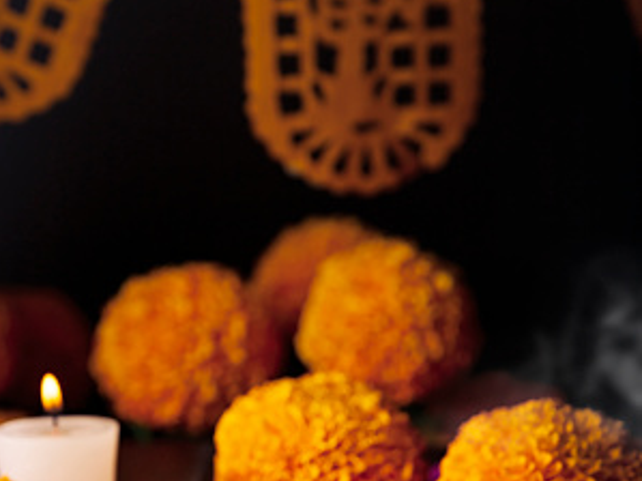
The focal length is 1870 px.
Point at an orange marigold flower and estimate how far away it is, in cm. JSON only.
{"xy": [321, 454], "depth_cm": 67.6}
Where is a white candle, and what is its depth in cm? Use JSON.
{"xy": [65, 473], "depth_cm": 66.4}
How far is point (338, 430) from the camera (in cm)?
67.9
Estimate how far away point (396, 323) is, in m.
0.857
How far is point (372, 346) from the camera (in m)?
0.855
